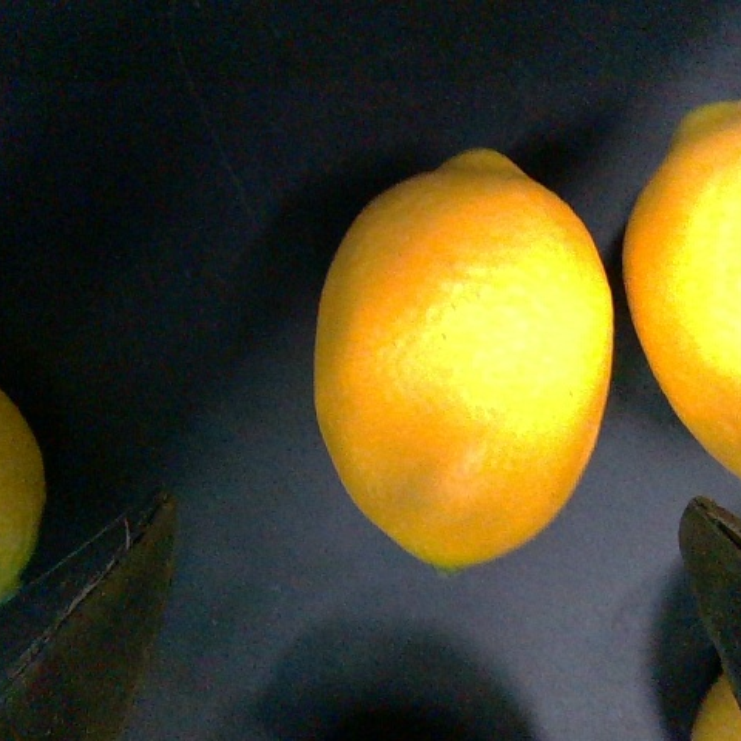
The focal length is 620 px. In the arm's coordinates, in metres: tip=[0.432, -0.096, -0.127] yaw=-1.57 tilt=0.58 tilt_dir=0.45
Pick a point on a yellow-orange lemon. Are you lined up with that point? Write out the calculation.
Yellow-orange lemon: pixel (462, 355)
Spot straight below the gripper: (435, 504)
Offset right in the image ≈ 0.005 m
Offset up in the image ≈ 0.026 m
Image right, in the arm's axes = (cos(yaw), sin(yaw)) = (cos(-1.57), sin(-1.57)) = (0.001, -1.000)
Image up, in the arm's axes = (-sin(yaw), cos(yaw)) = (1.000, 0.001)
Move = offset right · image right + offset up · image up = 0.005 · (0.001, -1.000) + 0.026 · (1.000, 0.001) = (0.026, -0.005) m
New position = tip + move = (0.432, -0.096) + (0.026, -0.005) = (0.458, -0.101) m
Distance to move = √(0.026² + (-0.005)²) = 0.026 m
Lined up (within 0.02 m)? 0.026 ≥ 0.02, so no
